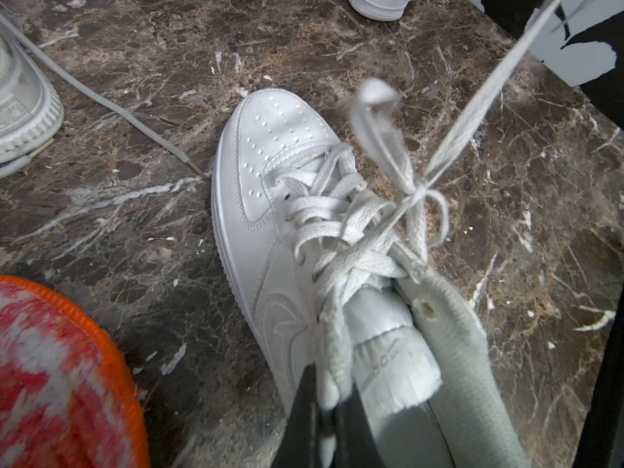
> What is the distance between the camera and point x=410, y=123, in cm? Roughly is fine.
It's about 27 centimetres away.
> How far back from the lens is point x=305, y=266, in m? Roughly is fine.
Looks like 0.10 metres.
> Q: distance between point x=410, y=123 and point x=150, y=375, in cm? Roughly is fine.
About 29 centimetres apart.
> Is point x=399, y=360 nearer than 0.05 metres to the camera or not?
Nope
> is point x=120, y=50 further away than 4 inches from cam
Yep
